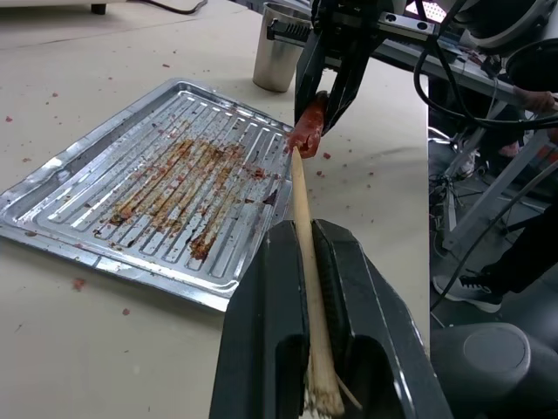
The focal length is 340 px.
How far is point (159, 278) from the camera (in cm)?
16.2
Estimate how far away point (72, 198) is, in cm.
19.5
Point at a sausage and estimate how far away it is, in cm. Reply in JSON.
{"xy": [305, 137], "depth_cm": 20.8}
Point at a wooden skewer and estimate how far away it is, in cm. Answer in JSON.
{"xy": [323, 377], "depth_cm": 6.3}
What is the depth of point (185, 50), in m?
0.460
